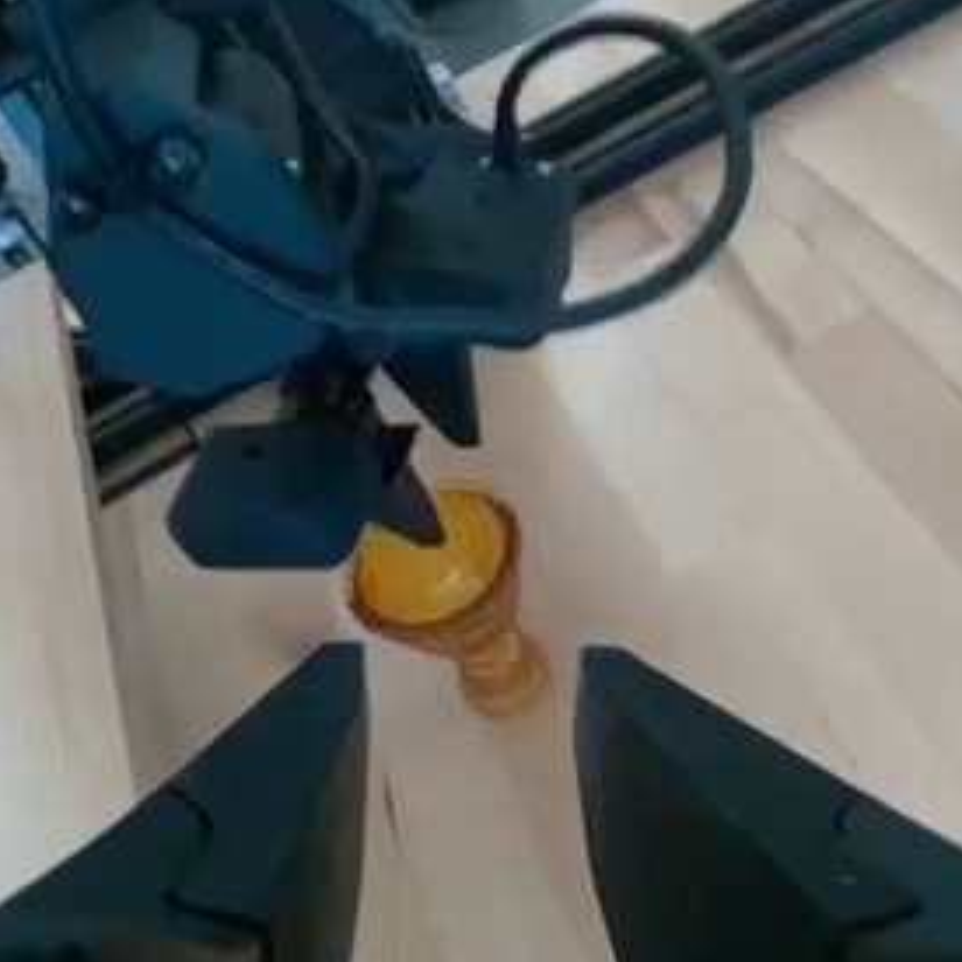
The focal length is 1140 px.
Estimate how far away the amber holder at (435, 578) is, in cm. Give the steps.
Real span: about 5.9 cm
Edge pixels: (358, 622), (520, 591)
Apparent span = sqrt((520 - 358)^2 + (622 - 591)^2) = 165 px
Depth = focal length * real span / apparent span = 1140 * 5.9 / 165 = 40.8 cm
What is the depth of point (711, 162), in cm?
62.1
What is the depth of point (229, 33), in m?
0.261
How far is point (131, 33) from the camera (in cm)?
24.1
